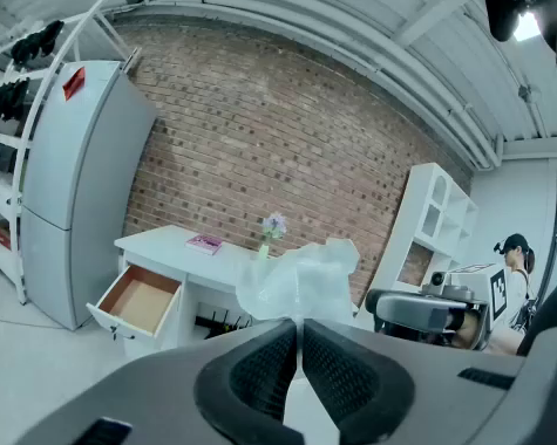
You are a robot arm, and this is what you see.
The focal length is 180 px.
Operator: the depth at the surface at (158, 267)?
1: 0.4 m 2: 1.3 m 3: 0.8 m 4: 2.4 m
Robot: 3
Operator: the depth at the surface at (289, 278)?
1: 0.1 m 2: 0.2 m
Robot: 1
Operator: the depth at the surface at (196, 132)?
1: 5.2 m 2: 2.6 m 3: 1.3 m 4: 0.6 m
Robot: 3
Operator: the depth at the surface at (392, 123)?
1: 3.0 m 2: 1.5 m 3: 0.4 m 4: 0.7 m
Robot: 2
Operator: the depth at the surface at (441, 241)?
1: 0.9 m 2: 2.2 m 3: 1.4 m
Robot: 3
